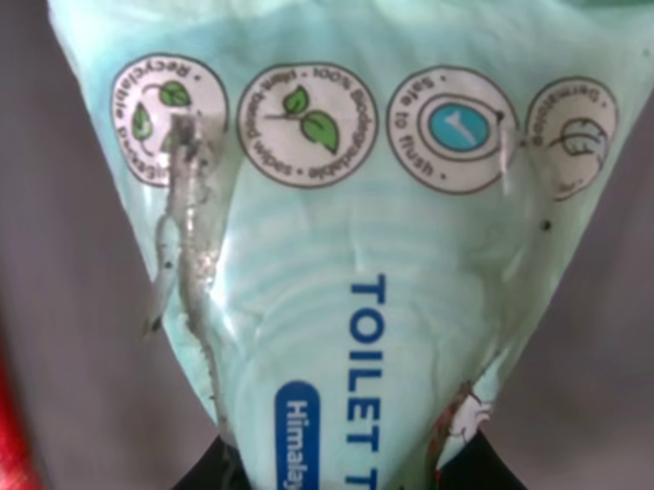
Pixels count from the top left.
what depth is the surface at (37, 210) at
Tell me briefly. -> 14.9 cm.
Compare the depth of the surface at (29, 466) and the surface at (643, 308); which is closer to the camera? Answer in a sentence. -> It's the surface at (643, 308).
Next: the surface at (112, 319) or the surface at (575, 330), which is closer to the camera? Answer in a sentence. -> The surface at (575, 330) is nearer.
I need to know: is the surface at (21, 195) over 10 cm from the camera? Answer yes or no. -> Yes
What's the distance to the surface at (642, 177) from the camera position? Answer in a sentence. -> The camera is 11.0 cm from the surface at (642, 177).
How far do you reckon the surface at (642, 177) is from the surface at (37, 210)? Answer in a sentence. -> The distance is about 18.1 cm.
